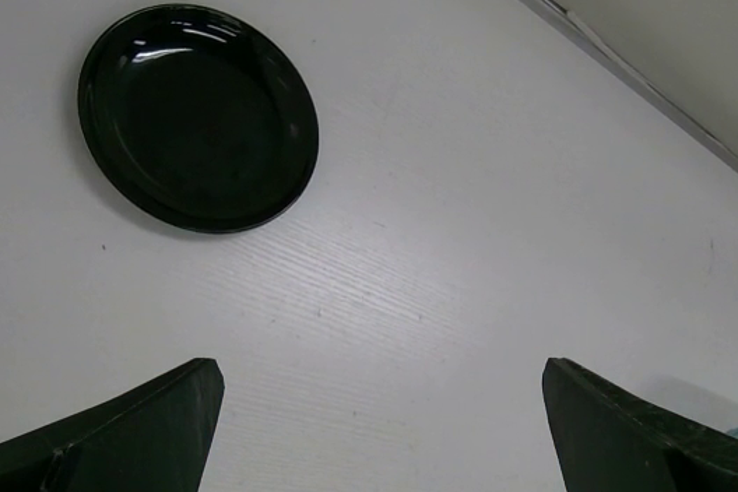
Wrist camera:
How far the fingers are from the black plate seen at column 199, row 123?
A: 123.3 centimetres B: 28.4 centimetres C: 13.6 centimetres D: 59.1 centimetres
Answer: B
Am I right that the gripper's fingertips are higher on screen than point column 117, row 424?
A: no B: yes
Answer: B
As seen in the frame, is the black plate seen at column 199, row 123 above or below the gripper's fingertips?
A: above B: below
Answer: A
